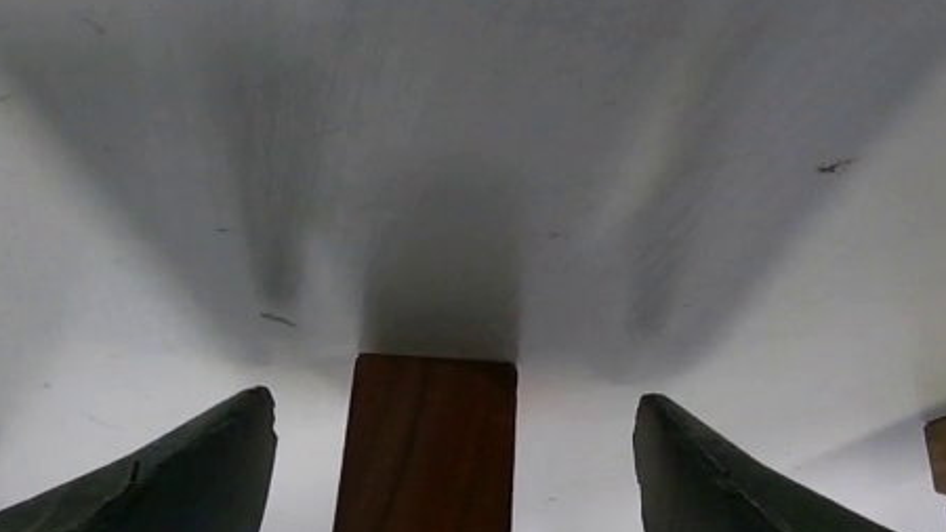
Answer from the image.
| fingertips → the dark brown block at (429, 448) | 1.0cm |
